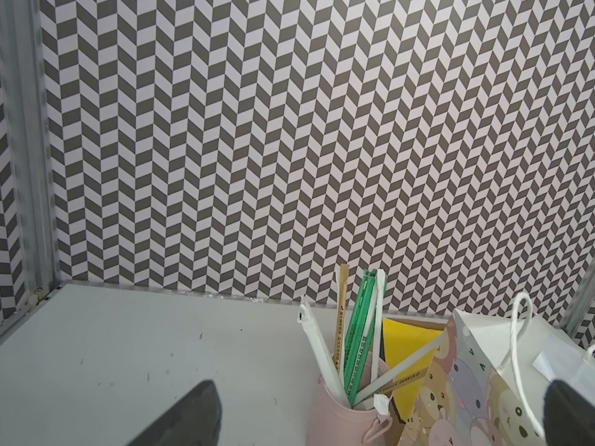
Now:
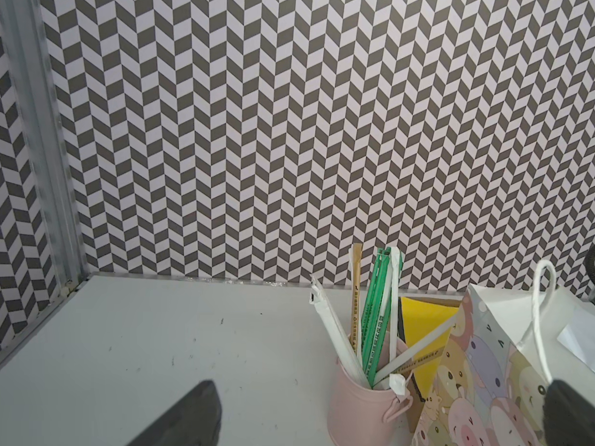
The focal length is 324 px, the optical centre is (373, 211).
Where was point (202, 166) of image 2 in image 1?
[191, 178]
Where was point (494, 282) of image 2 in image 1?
[471, 306]
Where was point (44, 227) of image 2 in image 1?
[19, 231]
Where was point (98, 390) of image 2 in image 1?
[67, 405]
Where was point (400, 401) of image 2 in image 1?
[381, 421]
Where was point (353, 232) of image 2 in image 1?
[338, 250]
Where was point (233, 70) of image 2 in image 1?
[230, 87]
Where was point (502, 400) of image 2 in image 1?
[481, 421]
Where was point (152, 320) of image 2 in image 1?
[128, 333]
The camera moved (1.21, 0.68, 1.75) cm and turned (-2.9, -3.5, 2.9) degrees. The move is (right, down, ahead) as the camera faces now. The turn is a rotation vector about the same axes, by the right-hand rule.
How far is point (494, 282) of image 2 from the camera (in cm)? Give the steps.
In image 1: (471, 306)
Lens distortion: small, but non-square pixels can throw off triangulation
Depth by eye ≈ 78.6 cm
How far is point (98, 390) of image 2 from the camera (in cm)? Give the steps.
In image 1: (67, 405)
Lens distortion: small, but non-square pixels can throw off triangulation
Depth by eye ≈ 41.7 cm
